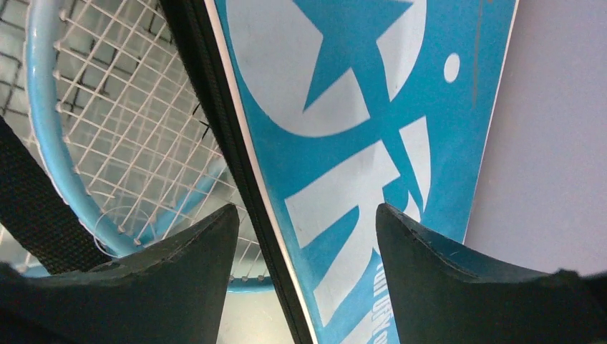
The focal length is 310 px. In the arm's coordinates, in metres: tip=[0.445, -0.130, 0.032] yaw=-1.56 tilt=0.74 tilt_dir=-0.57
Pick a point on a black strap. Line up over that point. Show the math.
Black strap: at (36, 208)
Where the gripper would land: (304, 209)
Gap right in the image ~ -0.102 m
Gap up in the image ~ 0.018 m
Image right, in the arm's axes = (cos(yaw), sin(yaw)) = (cos(-1.56), sin(-1.56)) = (0.011, -1.000)
Image up, in the arm's axes = (-sin(yaw), cos(yaw)) = (1.000, 0.011)
Move = gap right * image right + gap up * image up = -0.102 * (0.011, -1.000) + 0.018 * (1.000, 0.011) = (0.017, 0.102) m
Target = tip + move = (0.445, -0.130) + (0.017, 0.102) = (0.462, -0.028) m
Distance to move = sqrt(0.017**2 + 0.102**2) = 0.103 m
Lined up already (within 0.02 m)? 0.103 >= 0.02, so no
